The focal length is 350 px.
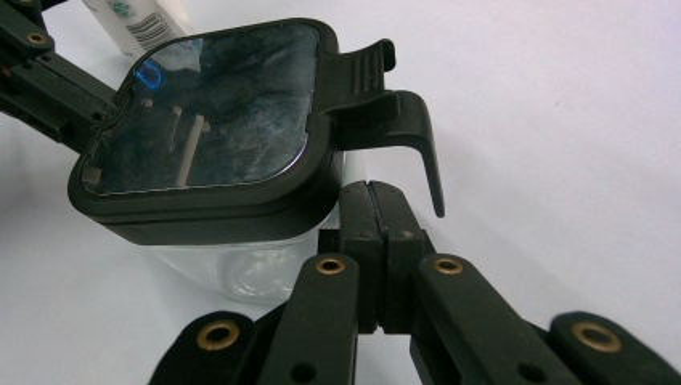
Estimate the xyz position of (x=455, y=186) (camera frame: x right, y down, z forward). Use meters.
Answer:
(0.056, -0.003, 0.170)

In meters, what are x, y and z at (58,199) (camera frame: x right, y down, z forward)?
(-0.176, 0.005, 0.216)

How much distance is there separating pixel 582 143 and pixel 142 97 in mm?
193

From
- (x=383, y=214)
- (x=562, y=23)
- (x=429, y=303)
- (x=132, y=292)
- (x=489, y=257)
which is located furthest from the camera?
(x=562, y=23)

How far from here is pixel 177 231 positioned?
0.316 feet

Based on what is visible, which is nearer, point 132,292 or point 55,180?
point 132,292

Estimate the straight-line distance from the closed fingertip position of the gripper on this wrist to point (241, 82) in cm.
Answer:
5.8

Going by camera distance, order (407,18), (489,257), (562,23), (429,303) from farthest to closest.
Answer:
(407,18), (562,23), (489,257), (429,303)

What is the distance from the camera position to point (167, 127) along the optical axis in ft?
0.350

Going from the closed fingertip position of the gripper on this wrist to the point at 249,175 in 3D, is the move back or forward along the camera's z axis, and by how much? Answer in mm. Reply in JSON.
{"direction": "back", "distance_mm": 23}

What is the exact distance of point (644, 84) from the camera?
0.600 feet

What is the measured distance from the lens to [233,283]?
5.62 inches

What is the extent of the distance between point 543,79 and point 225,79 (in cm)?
17.7

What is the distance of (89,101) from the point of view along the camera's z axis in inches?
4.91

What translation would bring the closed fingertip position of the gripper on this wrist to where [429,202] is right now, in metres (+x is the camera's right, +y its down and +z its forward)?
(0.034, -0.001, 0.055)

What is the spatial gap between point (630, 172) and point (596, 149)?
17 mm

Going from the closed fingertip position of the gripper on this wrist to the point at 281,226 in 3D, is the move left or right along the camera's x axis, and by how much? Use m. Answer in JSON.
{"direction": "left", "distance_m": 0.025}

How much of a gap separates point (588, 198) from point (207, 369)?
167 mm

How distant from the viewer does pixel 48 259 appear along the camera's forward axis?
0.191 meters

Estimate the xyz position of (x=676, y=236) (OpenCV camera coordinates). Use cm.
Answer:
(13.4, 1.8, 13.8)

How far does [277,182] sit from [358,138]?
25mm

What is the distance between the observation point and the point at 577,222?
149 mm

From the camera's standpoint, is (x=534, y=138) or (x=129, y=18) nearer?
(x=534, y=138)

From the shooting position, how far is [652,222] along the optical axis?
14.3 cm

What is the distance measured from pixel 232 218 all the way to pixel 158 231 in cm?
2.3

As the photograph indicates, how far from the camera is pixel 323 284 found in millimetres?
66
